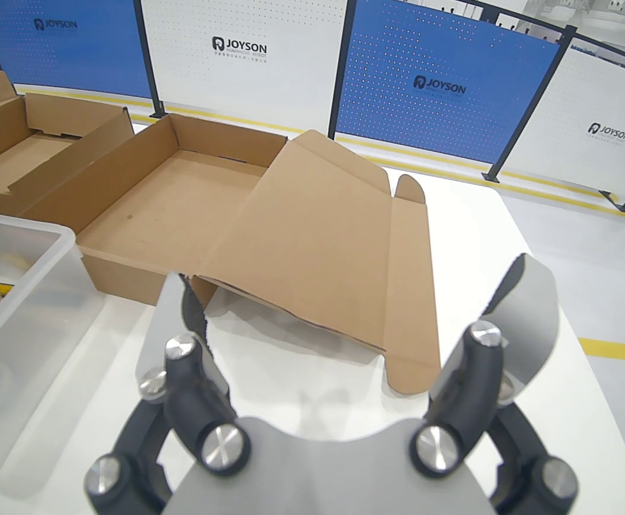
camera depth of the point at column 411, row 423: 0.06 m
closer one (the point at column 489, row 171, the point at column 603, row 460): the point at column 603, row 460
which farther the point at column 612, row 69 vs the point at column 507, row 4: the point at column 507, row 4
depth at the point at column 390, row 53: 1.93 m
